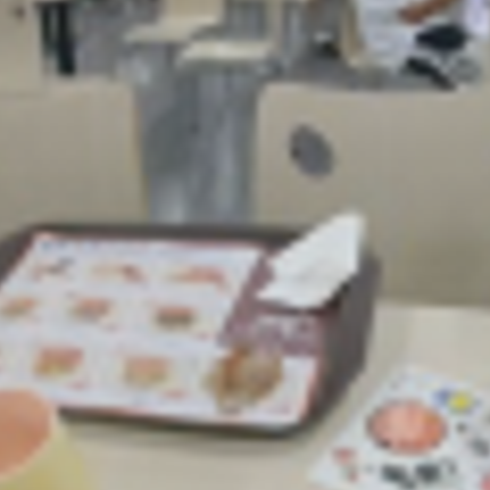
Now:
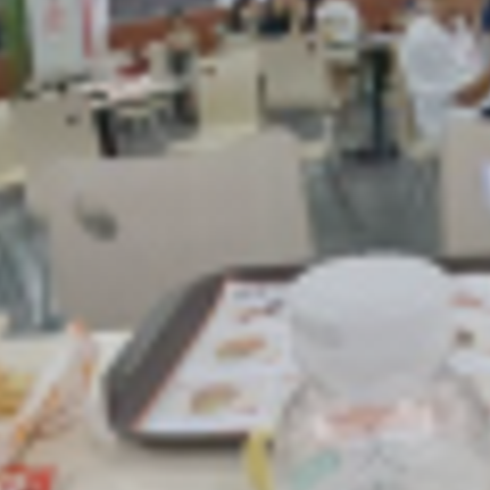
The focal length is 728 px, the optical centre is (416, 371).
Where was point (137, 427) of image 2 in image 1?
out of view
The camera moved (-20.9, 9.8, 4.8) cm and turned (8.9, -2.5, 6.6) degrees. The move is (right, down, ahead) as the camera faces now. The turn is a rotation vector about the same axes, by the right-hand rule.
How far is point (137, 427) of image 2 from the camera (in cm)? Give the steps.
Match in image 1: out of view, so can't triangulate
Depth by eye: about 49.4 cm
